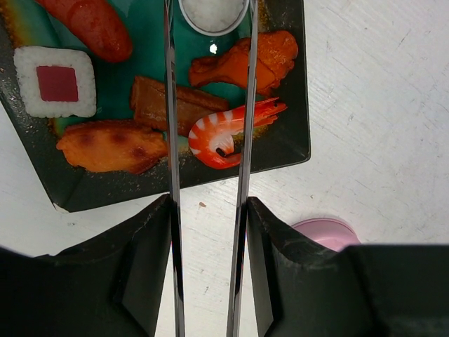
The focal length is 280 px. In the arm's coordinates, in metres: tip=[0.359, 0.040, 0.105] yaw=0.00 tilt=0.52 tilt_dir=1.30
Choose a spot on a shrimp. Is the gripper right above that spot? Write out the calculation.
Shrimp: at (211, 133)
Going straight down, the gripper lands at: (200, 162)
Gap right in the picture ≈ 0.008 m
Gap up in the picture ≈ 0.023 m
Picture right, in the arm's axes = (cos(yaw), sin(yaw)) = (cos(0.00), sin(0.00)) = (1.000, 0.000)
Picture up, in the arm's axes = (-sin(yaw), cos(yaw)) = (0.000, 1.000)
Move = gap right × picture right + gap up × picture up = 0.008 × (1.000, 0.000) + 0.023 × (0.000, 1.000) = (0.008, 0.023) m
Target = tip + move = (0.359, 0.040) + (0.008, 0.023) = (0.367, 0.063) m
Length of the move = √(0.008² + 0.023²) = 0.024 m
Lined up (within 0.02 m)? 0.024 ≥ 0.02, so no
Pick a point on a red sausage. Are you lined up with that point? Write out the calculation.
Red sausage: at (92, 20)
Going straight down, the gripper lands at: (200, 162)
Gap right in the picture ≈ -0.060 m
Gap up in the picture ≈ 0.093 m
Picture right, in the arm's axes = (cos(yaw), sin(yaw)) = (cos(0.00), sin(0.00)) = (1.000, 0.000)
Picture up, in the arm's axes = (-sin(yaw), cos(yaw)) = (0.000, 1.000)
Move = gap right × picture right + gap up × picture up = -0.060 × (1.000, 0.000) + 0.093 × (0.000, 1.000) = (-0.060, 0.093) m
Target = tip + move = (0.359, 0.040) + (-0.060, 0.093) = (0.299, 0.133) m
Length of the move = √((-0.060)² + 0.093²) = 0.111 m
Lined up (within 0.02 m)? 0.111 ≥ 0.02, so no
